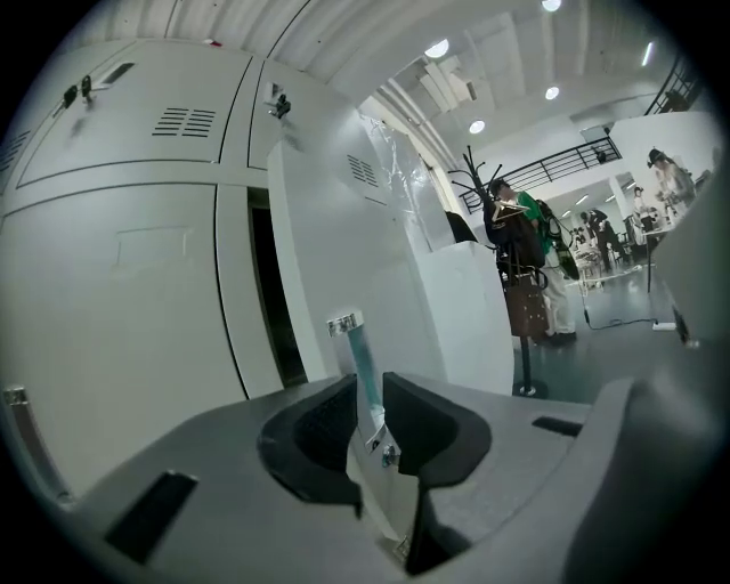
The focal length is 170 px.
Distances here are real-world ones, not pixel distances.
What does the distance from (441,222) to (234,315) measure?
2.372 ft

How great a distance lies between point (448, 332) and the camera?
31.8 centimetres

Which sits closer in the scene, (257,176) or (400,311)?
(257,176)

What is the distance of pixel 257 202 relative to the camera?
0.160 meters

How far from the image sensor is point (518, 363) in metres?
1.166

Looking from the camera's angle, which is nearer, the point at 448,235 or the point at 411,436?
the point at 411,436

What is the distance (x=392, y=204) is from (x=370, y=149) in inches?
6.37

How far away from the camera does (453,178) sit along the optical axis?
16.488ft

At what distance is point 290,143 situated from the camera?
7.38 inches

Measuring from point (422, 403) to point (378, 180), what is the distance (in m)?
0.383

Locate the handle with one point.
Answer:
(356, 354)

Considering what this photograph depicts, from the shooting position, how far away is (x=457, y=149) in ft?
13.481

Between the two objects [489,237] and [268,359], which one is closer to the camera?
[268,359]

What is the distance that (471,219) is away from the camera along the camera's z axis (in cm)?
500.5

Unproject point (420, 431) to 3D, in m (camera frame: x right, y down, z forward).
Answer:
(0.028, 0.074, 0.073)

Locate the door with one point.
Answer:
(341,252)

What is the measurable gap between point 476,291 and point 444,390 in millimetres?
256

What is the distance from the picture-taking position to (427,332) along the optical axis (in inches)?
11.88

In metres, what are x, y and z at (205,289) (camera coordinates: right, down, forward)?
(-0.122, 0.000, 0.102)
